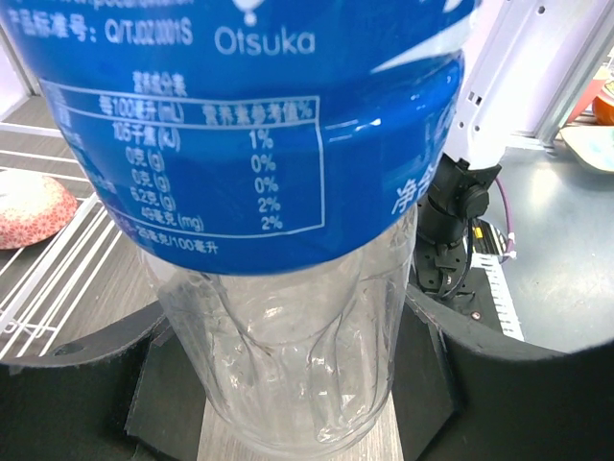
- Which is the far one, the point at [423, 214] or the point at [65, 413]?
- The point at [423, 214] is the more distant one.
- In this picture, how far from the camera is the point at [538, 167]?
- The point at [538, 167] sits about 0.668 m away.
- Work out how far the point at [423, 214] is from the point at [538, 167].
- Around 0.321 m, point to point.
